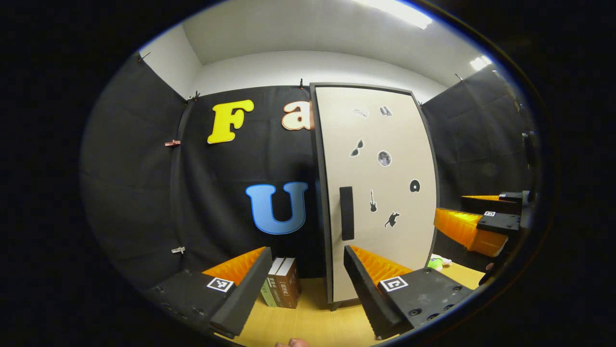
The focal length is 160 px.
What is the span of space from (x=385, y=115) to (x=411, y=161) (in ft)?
0.555

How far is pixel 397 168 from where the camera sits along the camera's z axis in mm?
365

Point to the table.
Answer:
[313, 323]

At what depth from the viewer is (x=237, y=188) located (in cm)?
75.5

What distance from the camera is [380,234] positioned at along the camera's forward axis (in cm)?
35.3

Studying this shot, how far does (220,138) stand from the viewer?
76.9 centimetres

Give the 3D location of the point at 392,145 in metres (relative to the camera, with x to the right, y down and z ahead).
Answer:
(0.237, -0.097, 0.372)

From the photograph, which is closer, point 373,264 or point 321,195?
point 373,264

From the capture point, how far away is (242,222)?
731 millimetres

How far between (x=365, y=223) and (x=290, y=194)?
491 millimetres

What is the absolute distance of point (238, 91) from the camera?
0.832 m

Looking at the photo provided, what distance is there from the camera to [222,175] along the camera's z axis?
75.0cm

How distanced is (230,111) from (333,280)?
108.2 cm

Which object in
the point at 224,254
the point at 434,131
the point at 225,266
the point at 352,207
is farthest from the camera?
the point at 434,131

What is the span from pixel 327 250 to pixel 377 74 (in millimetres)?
1517

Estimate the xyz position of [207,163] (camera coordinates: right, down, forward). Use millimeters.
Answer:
(-570, -85, 741)

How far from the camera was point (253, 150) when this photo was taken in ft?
2.602

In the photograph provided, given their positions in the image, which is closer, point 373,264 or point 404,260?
point 373,264
